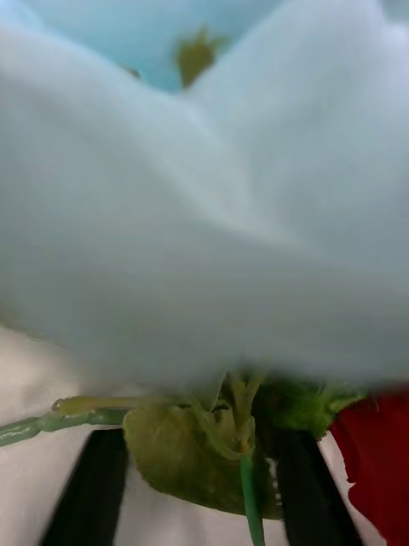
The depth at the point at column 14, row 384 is 99 mm.
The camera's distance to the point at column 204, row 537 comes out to 114 mm.
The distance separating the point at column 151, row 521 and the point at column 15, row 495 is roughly 43 mm.
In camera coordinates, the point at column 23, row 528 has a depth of 100 mm.
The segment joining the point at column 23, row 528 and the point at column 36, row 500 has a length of 9 mm.
